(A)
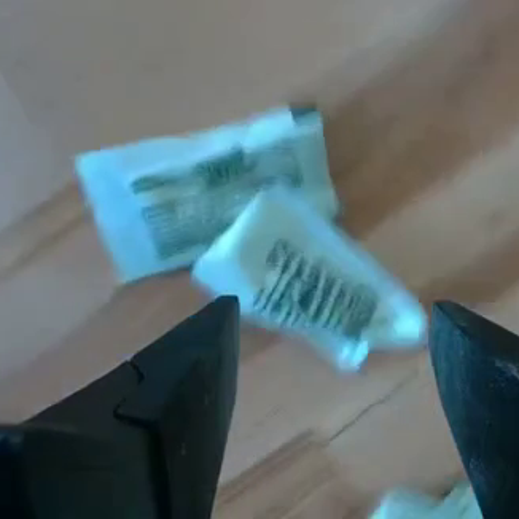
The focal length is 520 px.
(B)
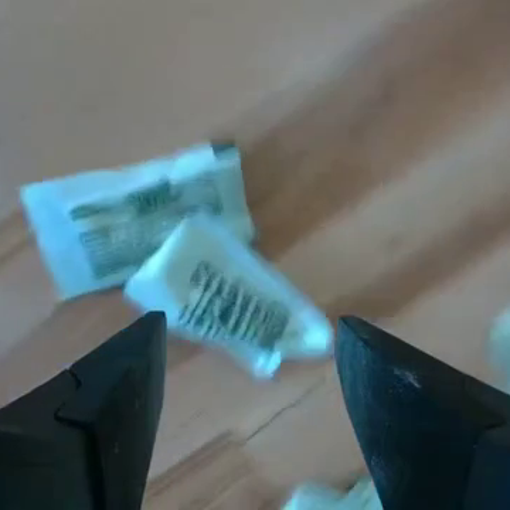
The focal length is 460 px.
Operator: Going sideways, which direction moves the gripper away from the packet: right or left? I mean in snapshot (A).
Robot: Right.
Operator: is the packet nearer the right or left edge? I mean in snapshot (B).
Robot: Left.
